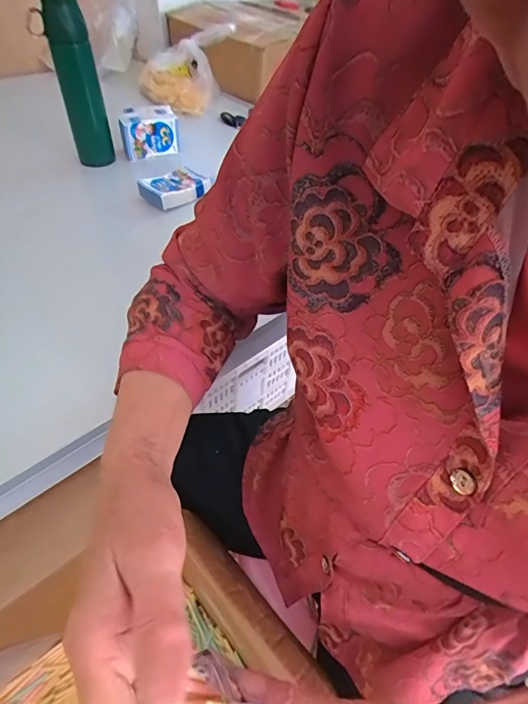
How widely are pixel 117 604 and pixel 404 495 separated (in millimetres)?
171

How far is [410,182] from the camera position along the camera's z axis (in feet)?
0.598

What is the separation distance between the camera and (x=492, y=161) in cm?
16.8

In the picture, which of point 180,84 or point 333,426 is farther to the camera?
point 180,84

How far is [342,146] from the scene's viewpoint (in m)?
0.215

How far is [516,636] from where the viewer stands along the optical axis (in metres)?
0.351

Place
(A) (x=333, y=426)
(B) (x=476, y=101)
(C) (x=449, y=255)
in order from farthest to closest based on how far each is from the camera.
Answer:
(A) (x=333, y=426) > (C) (x=449, y=255) > (B) (x=476, y=101)

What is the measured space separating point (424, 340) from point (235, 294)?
0.514ft

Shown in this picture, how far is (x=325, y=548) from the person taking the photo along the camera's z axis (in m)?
0.343

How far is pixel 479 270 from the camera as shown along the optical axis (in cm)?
18.0

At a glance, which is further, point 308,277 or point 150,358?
point 150,358

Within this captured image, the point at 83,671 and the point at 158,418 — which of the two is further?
the point at 158,418

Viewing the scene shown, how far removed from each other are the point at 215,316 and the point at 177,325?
0.041 m

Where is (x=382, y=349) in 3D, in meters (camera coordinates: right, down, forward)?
(0.070, -0.001, 0.249)

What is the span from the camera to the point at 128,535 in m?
0.188

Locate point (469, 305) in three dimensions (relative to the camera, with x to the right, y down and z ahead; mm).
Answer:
(90, -20, 183)

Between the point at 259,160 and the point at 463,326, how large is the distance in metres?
0.155

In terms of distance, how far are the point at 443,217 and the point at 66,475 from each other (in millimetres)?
429

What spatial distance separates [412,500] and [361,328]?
109 mm

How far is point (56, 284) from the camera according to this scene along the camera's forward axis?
1126 millimetres

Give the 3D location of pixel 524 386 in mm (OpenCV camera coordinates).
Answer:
(133, 18, 214)

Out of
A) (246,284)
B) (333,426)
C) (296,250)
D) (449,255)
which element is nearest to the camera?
(449,255)

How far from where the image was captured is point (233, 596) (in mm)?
405
